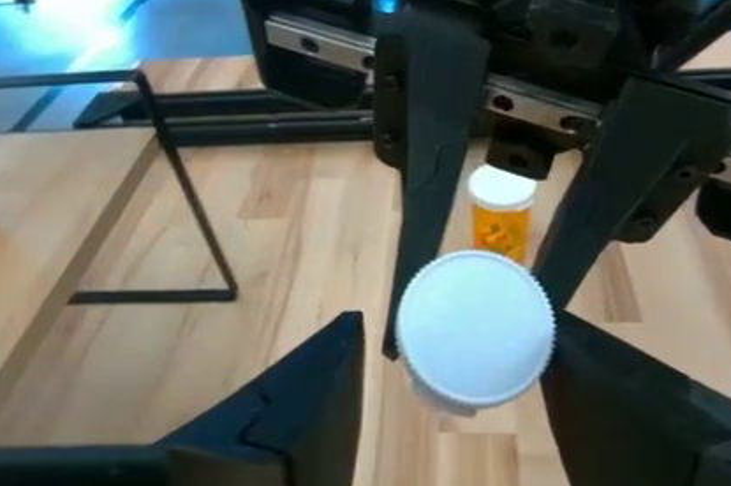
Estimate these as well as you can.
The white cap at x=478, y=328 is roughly 0.026 meters across.
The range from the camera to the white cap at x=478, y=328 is 0.093 meters.
